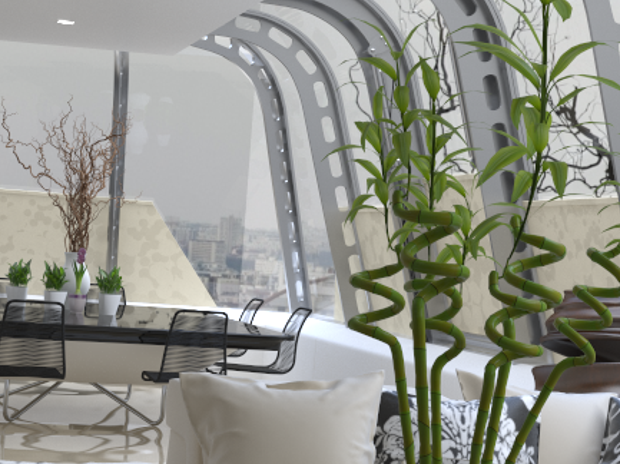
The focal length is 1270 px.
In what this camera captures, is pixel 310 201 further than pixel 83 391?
Yes

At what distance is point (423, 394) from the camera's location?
6.85 feet

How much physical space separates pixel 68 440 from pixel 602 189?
3.72m

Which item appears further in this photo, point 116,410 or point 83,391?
point 83,391

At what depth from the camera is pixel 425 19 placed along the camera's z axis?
855cm

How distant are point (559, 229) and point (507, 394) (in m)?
3.61

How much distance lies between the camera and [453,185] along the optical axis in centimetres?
230

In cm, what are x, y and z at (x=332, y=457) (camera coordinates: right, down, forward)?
(6, 62, 348)

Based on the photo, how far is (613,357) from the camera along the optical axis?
5.79 metres

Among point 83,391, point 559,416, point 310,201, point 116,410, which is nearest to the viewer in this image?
point 559,416

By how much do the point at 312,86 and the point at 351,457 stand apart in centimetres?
735

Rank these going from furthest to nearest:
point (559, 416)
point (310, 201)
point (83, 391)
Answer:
point (310, 201) > point (83, 391) > point (559, 416)

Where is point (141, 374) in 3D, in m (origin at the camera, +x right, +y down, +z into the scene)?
(-1.16, 0.98, 8.74)

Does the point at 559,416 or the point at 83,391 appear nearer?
the point at 559,416

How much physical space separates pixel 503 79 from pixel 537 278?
4.08 ft

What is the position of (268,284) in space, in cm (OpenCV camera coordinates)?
(-41, 52, 1263)

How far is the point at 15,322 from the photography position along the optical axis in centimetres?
751

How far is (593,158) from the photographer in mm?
7029

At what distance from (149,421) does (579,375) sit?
14.7 ft

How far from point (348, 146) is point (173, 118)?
9.96 m

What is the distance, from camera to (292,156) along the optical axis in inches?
479

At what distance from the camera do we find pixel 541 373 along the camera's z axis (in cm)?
547

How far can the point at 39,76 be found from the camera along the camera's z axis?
11973 mm
